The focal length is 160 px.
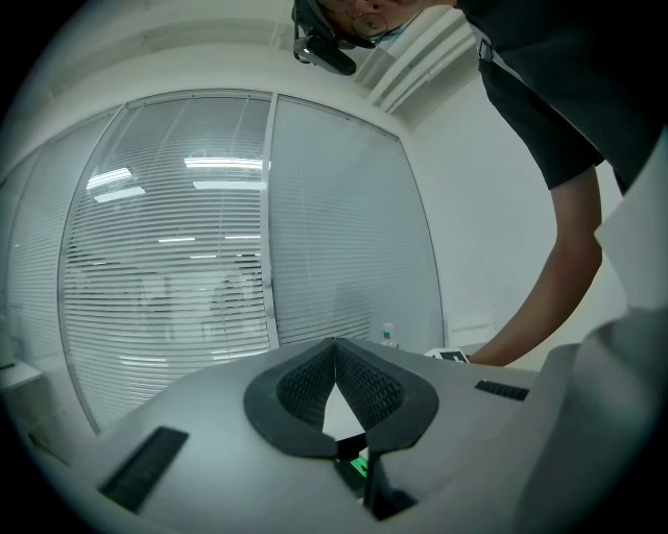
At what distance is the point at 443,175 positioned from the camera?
929 millimetres

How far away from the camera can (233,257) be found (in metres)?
0.505

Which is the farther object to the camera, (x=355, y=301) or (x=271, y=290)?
(x=355, y=301)

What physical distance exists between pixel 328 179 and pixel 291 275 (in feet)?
1.652

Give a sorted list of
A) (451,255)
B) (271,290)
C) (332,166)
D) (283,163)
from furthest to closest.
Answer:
1. (451,255)
2. (332,166)
3. (283,163)
4. (271,290)

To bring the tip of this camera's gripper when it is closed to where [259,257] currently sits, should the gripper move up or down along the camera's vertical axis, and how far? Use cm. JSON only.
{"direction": "up", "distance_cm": 8.7}

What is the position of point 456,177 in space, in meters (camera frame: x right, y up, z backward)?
(0.861, 0.622, -0.853)

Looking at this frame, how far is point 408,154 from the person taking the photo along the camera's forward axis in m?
1.075

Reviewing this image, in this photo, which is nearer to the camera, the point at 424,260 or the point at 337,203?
the point at 337,203

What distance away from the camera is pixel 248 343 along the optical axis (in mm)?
479

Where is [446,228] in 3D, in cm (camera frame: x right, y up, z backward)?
(78.0, 26.0, -94.3)

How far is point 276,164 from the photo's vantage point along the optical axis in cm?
62.4

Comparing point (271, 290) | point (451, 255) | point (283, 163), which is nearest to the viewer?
point (271, 290)

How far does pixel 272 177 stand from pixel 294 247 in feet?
1.092

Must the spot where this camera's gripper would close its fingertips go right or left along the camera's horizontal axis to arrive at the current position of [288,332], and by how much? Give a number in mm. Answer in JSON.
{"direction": "left", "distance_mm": 173}

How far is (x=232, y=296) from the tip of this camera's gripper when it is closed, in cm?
52.0

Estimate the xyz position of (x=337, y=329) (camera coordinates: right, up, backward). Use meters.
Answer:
(0.016, -0.259, -0.623)

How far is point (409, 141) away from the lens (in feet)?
3.656

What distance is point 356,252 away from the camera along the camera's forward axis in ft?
2.361

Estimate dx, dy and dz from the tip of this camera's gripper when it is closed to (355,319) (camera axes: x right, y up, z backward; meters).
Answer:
(0.087, -0.180, -0.553)

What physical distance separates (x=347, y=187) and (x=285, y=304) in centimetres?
63.6

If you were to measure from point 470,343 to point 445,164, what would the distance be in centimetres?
127.3

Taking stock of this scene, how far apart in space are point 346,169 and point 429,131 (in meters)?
0.967

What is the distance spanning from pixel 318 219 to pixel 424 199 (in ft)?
2.983

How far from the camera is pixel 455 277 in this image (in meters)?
0.896

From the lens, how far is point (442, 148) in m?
0.902

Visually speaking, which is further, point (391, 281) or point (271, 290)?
point (391, 281)
